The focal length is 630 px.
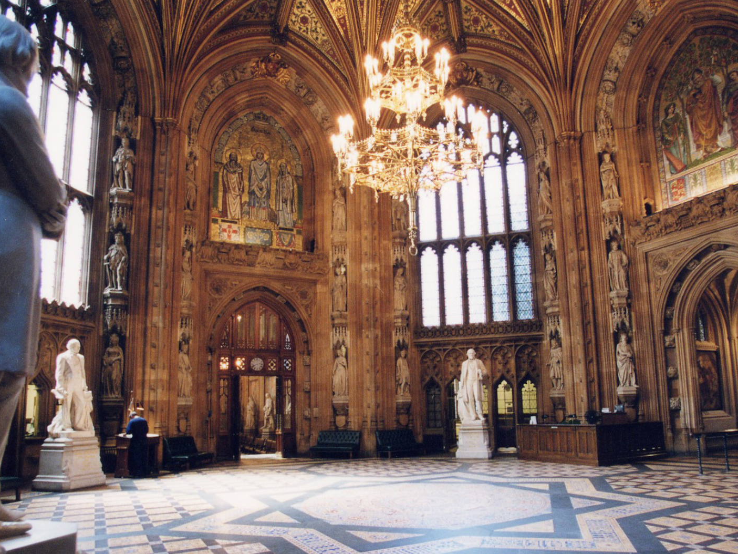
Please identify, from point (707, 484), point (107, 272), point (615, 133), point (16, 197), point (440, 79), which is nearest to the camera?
point (16, 197)

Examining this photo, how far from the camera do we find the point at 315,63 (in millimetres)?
20510

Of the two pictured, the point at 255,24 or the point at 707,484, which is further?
the point at 255,24

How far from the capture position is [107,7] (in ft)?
52.9

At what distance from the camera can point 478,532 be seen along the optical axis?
711cm

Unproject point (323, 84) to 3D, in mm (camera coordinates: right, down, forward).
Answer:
(-1497, -6306, 20602)

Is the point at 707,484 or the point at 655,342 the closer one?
the point at 707,484

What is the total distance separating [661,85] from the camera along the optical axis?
1871 cm

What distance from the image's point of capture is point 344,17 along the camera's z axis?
1976 cm

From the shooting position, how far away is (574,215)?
1884cm

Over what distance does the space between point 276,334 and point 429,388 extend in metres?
5.37

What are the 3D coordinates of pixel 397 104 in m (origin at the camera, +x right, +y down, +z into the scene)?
(0.57, -3.42, 12.48)

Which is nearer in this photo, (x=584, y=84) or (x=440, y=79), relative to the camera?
(x=440, y=79)

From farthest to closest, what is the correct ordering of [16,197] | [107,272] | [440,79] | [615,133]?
[615,133] > [107,272] > [440,79] > [16,197]

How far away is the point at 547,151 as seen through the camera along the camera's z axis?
66.2ft

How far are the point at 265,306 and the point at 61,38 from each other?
914cm

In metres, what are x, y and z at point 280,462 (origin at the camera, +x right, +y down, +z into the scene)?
(-2.43, 5.07, 17.19)

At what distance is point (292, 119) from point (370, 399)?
963 centimetres

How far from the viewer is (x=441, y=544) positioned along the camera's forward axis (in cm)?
654

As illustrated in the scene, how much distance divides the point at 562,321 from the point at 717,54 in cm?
843

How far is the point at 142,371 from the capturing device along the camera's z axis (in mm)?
15684

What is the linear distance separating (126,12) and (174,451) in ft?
37.1

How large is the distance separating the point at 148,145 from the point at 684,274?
1490cm
